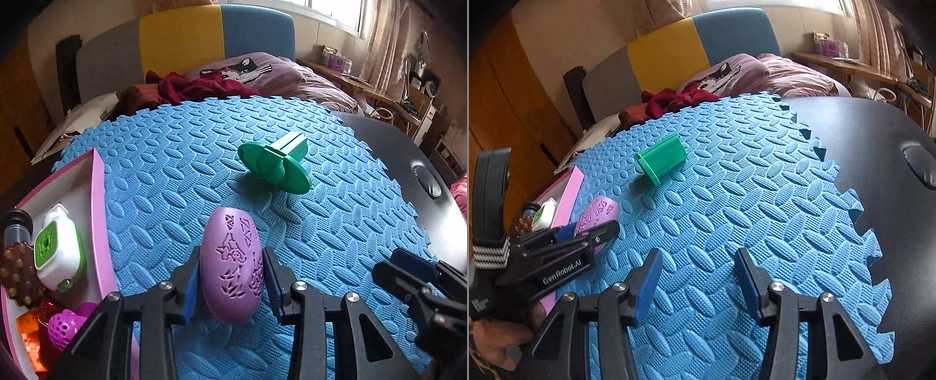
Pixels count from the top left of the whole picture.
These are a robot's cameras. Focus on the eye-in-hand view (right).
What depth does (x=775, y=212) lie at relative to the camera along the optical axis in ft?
0.465

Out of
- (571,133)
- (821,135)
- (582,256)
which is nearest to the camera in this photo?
(582,256)

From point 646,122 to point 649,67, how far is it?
58.1 centimetres

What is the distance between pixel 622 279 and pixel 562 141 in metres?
1.521

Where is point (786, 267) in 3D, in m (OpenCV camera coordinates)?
(0.063, 0.045, 0.112)

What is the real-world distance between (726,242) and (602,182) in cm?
23.7

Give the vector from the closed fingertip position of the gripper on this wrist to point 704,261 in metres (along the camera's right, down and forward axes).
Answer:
(0.004, 0.008, 0.006)

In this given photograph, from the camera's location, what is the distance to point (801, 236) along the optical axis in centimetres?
12.2

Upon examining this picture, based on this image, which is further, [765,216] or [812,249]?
[765,216]

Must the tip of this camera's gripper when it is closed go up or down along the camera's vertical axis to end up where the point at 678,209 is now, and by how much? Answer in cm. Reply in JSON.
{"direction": "up", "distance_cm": 3.1}

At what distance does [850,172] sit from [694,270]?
191 millimetres

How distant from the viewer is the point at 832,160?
0.514ft

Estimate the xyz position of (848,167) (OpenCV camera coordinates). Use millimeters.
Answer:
(169, -41, 146)

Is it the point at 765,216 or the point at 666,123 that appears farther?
the point at 666,123

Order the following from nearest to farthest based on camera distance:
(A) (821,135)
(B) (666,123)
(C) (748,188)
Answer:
(C) (748,188) → (A) (821,135) → (B) (666,123)

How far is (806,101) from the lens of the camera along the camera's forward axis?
0.277 metres

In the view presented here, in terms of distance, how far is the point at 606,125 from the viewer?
2.179 feet

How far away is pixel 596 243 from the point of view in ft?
0.470

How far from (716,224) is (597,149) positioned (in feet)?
1.373

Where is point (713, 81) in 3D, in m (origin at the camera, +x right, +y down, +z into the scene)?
(0.057, -0.460, 0.555)

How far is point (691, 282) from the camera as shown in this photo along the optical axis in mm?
128

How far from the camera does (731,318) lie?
102 mm

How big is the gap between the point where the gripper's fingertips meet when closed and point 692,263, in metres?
0.016

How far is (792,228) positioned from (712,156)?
5.11 inches

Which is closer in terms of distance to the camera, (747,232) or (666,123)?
(747,232)

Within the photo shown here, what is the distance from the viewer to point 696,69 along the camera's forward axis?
2.243 feet

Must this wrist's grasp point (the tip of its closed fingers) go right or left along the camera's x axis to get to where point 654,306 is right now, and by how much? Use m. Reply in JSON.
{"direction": "left", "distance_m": 0.036}
